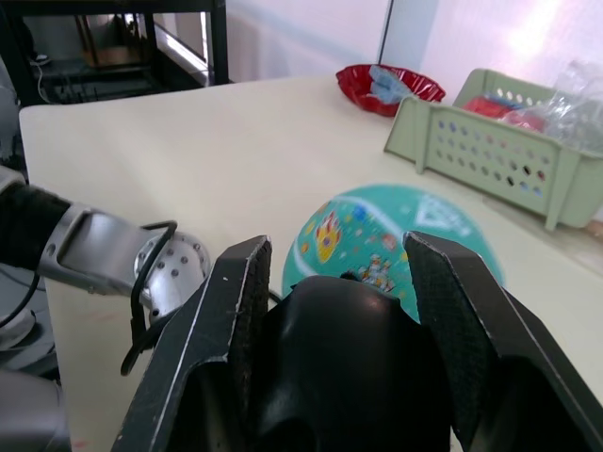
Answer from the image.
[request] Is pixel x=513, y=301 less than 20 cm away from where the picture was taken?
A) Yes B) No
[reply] A
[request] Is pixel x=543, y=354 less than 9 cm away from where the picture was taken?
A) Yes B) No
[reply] A
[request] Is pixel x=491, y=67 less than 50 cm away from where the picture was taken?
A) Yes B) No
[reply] B
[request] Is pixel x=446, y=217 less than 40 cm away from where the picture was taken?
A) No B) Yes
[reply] B
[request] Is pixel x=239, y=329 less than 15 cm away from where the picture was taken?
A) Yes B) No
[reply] A
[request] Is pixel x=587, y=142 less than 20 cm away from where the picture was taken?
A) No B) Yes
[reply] A
